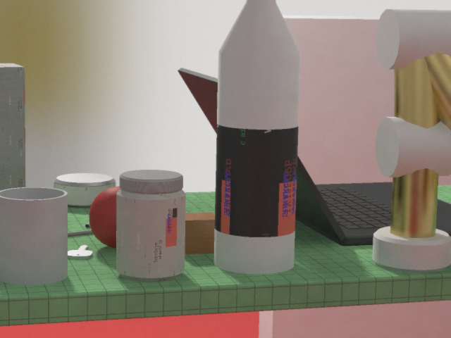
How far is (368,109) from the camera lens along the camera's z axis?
3357 mm

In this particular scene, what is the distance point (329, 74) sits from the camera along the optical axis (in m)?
3.31

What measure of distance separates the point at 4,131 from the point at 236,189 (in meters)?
0.43

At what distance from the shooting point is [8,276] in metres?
1.14

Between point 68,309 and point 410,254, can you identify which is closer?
point 68,309

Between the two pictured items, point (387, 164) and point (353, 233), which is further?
point (353, 233)

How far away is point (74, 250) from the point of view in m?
1.27

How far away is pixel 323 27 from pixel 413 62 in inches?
82.40

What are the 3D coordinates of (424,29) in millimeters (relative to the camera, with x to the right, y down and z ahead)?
(211, -149, 1197)

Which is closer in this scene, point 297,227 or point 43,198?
point 43,198

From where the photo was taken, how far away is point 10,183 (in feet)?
4.93

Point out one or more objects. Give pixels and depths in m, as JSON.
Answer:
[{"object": "jar", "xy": [151, 225], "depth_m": 1.140}, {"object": "block", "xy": [199, 233], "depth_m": 1.277}]

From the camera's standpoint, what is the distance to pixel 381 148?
4.075ft

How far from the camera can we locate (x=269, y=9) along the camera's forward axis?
117.8 cm

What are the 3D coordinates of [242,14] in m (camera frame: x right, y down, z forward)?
(0.017, -0.163, 1.185)

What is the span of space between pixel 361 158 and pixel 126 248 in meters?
2.28

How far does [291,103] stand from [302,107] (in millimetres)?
2125

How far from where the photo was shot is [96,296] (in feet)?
3.66
